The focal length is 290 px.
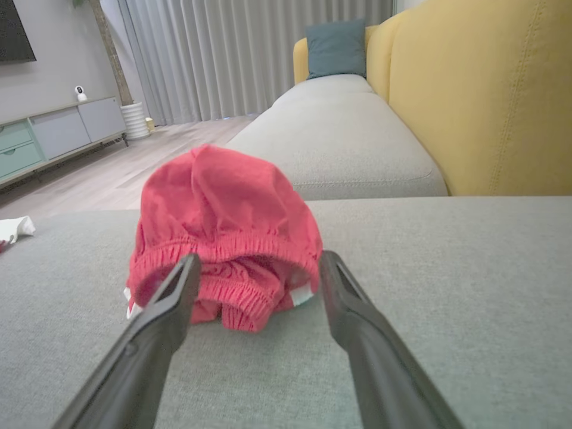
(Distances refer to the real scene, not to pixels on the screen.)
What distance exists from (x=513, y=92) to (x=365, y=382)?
513 millimetres

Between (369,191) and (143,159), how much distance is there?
89.43 inches

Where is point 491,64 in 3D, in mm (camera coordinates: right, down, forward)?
(296, -216, 461)

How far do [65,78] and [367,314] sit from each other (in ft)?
11.566

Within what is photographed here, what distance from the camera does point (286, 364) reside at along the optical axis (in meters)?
0.178

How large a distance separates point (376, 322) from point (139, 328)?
6.0cm

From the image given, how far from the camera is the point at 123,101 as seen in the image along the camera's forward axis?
10.195ft

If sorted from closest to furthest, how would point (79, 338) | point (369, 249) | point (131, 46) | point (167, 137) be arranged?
point (79, 338) < point (369, 249) < point (167, 137) < point (131, 46)

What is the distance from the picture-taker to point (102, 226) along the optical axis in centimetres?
40.9

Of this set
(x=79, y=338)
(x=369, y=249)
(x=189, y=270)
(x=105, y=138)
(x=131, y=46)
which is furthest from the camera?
(x=131, y=46)

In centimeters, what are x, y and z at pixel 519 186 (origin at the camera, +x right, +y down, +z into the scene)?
(35.0, -4.2, 47.2)

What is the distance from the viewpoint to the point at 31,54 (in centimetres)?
222.8

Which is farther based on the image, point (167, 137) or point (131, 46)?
point (131, 46)

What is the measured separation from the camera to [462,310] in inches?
8.06

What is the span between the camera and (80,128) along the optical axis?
2.354 meters

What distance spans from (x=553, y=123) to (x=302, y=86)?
1843mm

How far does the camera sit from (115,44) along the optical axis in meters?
3.223

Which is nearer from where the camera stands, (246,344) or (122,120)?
(246,344)

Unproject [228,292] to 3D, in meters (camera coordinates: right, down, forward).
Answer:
(-0.035, 0.048, 0.174)

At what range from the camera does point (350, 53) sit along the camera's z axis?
7.980ft

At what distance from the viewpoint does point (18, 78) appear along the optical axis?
2170 millimetres

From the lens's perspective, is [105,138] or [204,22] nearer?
[105,138]

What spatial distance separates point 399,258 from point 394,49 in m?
1.321
